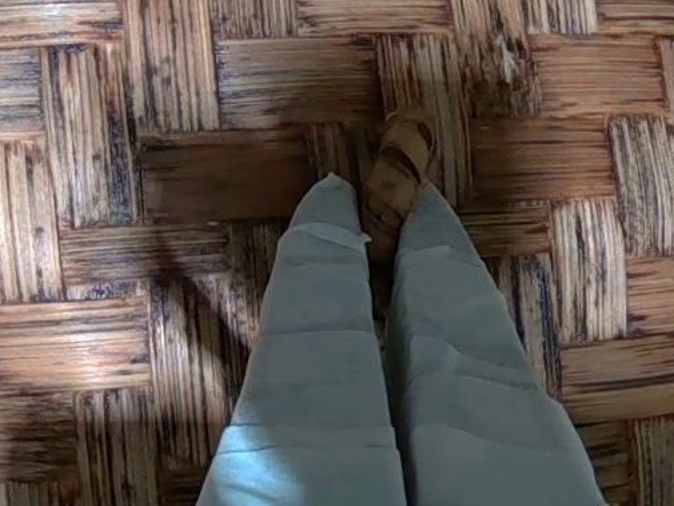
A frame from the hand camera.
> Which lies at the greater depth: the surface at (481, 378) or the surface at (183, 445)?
surface at (183, 445)
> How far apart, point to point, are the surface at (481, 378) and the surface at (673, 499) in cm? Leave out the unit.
7.2
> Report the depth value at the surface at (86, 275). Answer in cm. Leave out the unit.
13.1
